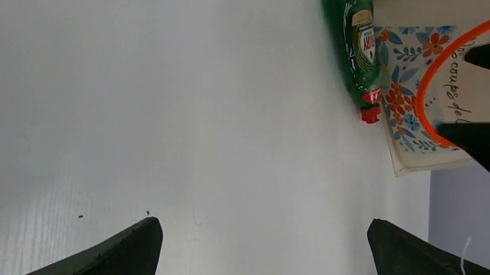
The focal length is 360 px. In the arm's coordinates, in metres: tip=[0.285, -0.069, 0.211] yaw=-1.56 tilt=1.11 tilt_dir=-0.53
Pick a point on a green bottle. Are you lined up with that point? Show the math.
Green bottle: pixel (347, 4)
Where the gripper would land if it went straight down: (88, 203)
Gap right in the picture ≈ 0.314 m
Gap up in the picture ≈ 0.265 m
Picture right, in the arm's axes = (cos(yaw), sin(yaw)) = (cos(-1.56), sin(-1.56)) = (0.011, -1.000)
Picture up, in the arm's axes = (-sin(yaw), cos(yaw)) = (1.000, 0.011)
Move = gap right × picture right + gap up × picture up = 0.314 × (0.011, -1.000) + 0.265 × (1.000, 0.011) = (0.268, -0.311) m
Goal = tip + move = (0.285, -0.069) + (0.268, -0.311) = (0.553, -0.380) m
Distance to move = √(0.268² + (-0.311)²) = 0.411 m
Lined up (within 0.02 m)? 0.411 ≥ 0.02, so no
